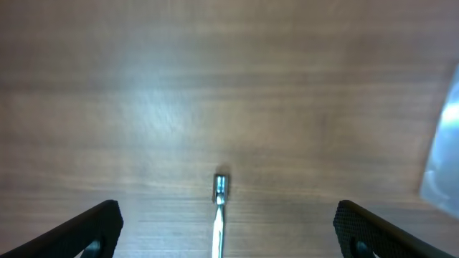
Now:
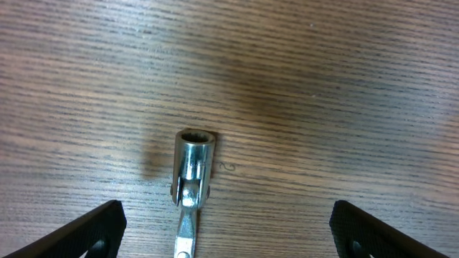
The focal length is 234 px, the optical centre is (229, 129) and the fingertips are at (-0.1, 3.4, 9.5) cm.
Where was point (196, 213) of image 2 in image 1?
[222, 207]
